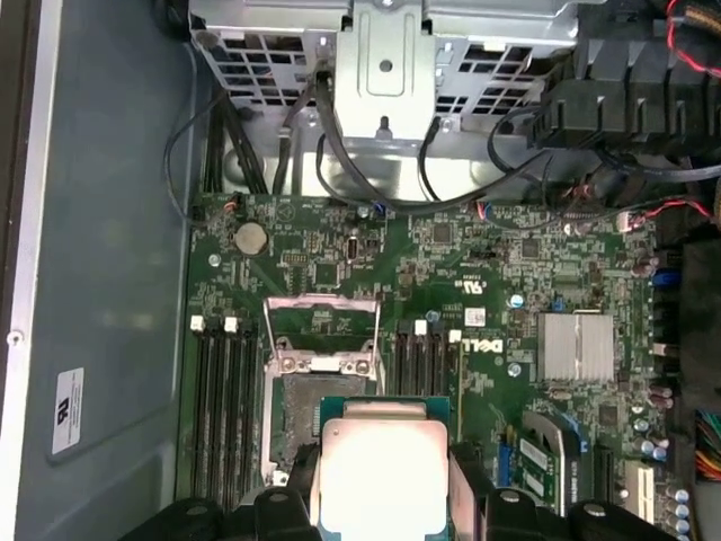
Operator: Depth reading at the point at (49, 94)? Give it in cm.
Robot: 14.1 centimeters
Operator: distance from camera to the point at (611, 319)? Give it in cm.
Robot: 27.8 centimeters
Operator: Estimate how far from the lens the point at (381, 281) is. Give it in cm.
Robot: 28.9 centimeters
